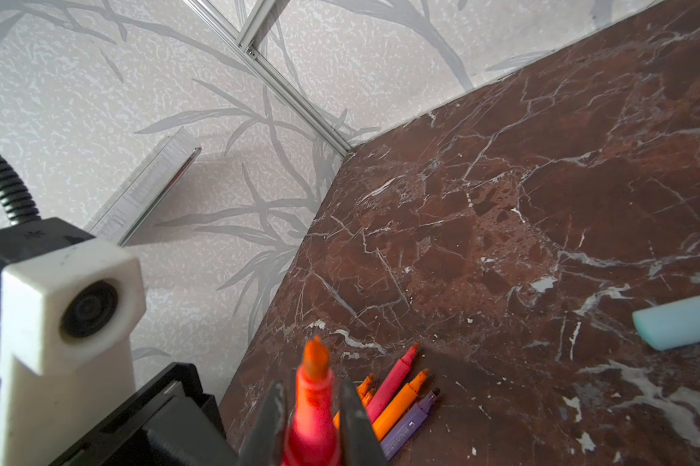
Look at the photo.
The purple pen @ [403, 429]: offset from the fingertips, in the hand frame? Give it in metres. Right: 0.101 m, then down: 0.238 m, then forward: 0.129 m.
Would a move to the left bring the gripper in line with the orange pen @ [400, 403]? No.
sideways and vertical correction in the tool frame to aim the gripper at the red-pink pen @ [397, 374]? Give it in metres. Right: 0.107 m, then down: 0.226 m.
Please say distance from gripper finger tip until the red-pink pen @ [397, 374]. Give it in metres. Approximately 0.309 m.
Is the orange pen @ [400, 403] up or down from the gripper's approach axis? Down.
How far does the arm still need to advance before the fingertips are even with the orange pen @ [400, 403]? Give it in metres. Approximately 0.153 m.
